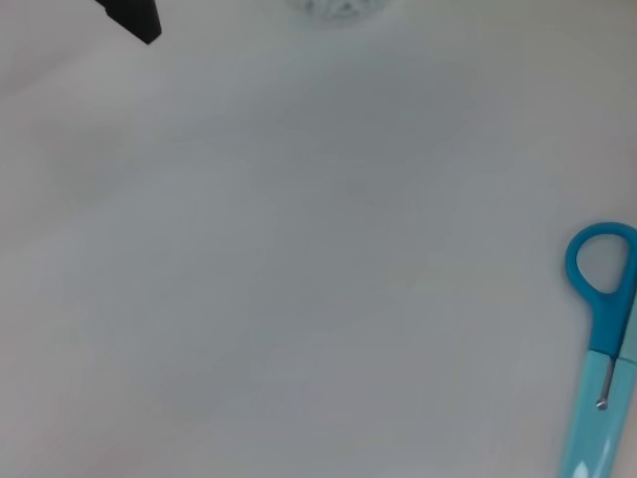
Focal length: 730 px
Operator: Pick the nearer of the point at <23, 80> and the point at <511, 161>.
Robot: the point at <511, 161>
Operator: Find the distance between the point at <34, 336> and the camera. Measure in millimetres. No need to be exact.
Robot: 306 mm
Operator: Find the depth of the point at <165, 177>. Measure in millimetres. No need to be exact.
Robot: 335 mm
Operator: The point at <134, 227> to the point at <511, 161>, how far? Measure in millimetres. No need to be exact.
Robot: 167 mm
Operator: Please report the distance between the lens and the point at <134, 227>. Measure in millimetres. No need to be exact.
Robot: 325 mm
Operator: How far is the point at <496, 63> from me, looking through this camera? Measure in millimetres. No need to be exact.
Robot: 342 mm
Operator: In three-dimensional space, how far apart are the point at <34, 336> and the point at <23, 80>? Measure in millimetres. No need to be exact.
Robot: 141 mm
